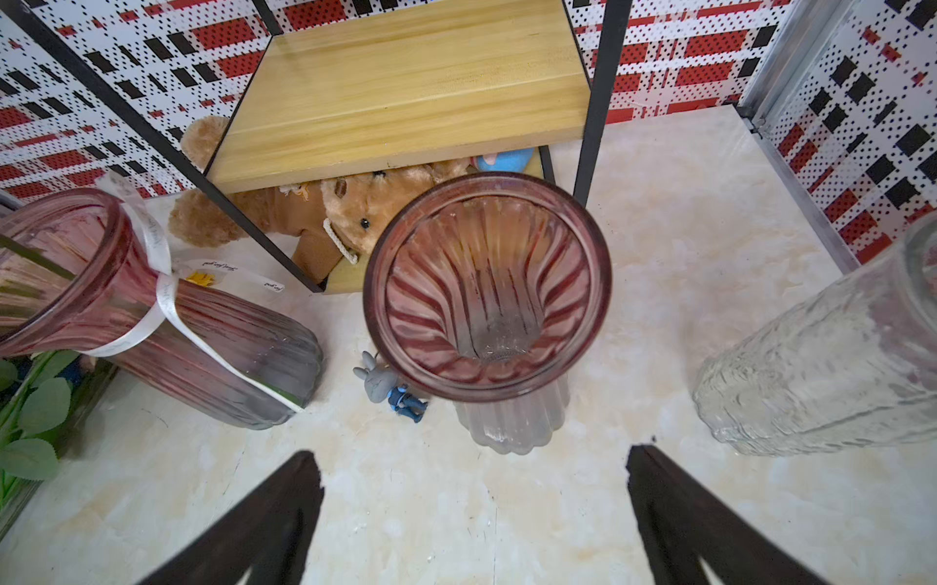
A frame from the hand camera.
[INFO] fingertip-to-smoky pink vase located at <489, 277> lateral offset (m; count left as positive): -0.009
[INFO] vertical error from the gripper's centerline to the smoky pink vase located at <489, 277>, wrist view (m; count up as positive): 0.011
[INFO] gripper approach distance the smoky pink vase located at <489, 277> (m): 0.103
